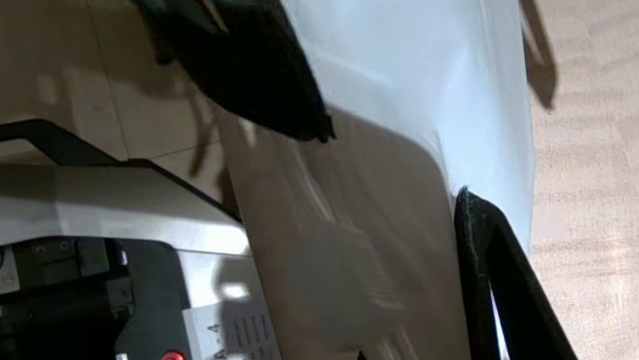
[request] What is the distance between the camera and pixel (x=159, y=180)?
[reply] 28.6 inches
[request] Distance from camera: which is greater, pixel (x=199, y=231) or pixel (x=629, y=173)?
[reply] pixel (x=199, y=231)
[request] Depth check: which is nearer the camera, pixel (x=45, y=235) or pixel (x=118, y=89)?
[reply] pixel (x=45, y=235)
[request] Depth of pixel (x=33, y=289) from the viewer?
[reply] 29.4 inches
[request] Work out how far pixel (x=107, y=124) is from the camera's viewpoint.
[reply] 39.1 inches
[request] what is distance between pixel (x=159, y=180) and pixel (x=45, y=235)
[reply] 5.2 inches
